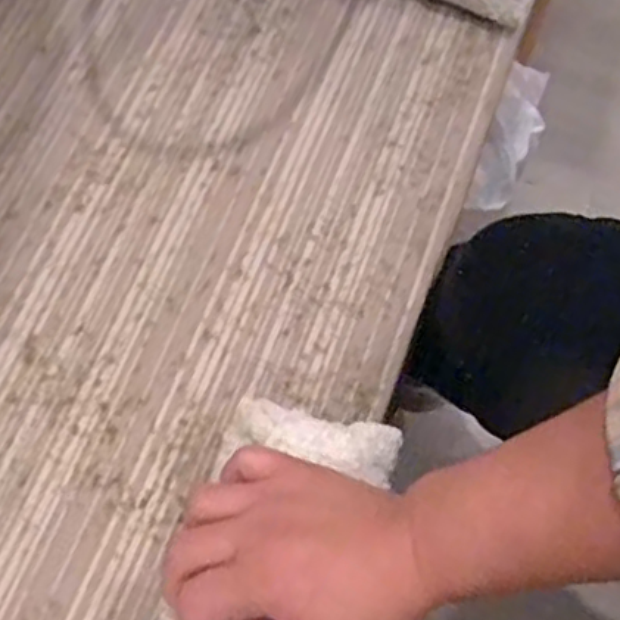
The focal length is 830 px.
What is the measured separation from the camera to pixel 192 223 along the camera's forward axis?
0.515 m

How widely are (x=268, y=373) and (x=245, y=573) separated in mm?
148

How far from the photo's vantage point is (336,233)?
511 mm

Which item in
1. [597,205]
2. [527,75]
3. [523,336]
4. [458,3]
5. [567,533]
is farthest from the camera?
[597,205]

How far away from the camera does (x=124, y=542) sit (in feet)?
1.473

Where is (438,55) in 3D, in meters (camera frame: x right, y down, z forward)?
(0.088, -0.174, 0.558)

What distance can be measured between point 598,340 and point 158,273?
0.257 metres

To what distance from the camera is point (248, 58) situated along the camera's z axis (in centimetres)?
56.0

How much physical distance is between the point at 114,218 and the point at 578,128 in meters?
0.714

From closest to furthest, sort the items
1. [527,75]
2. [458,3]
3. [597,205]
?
[458,3]
[527,75]
[597,205]

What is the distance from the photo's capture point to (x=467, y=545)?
337 millimetres

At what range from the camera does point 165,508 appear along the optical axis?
456 mm

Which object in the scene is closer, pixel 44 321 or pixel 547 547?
pixel 547 547

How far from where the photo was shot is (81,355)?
48.7 cm

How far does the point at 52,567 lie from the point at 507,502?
0.818 ft

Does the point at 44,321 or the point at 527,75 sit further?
the point at 527,75

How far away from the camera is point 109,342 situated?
0.490 m

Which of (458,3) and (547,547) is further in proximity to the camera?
(458,3)

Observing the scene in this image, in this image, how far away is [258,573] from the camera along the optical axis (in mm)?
350

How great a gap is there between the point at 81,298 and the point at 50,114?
0.438ft

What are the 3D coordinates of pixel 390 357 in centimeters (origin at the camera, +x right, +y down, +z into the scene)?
(4.7, 2.7, 48.0)

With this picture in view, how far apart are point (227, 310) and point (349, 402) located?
91mm

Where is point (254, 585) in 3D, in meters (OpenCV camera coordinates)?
(-0.023, 0.114, 0.349)
